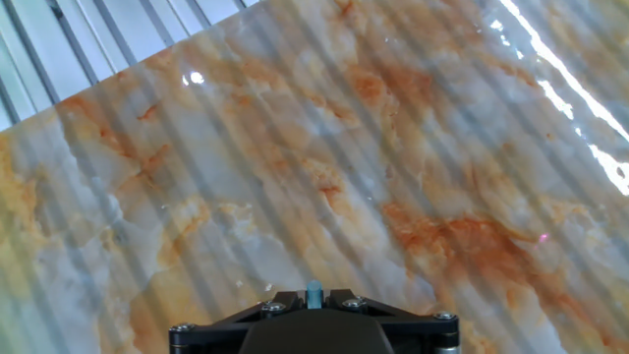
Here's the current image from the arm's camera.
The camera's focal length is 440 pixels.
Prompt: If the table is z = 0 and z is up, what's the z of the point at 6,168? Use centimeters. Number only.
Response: 0.0

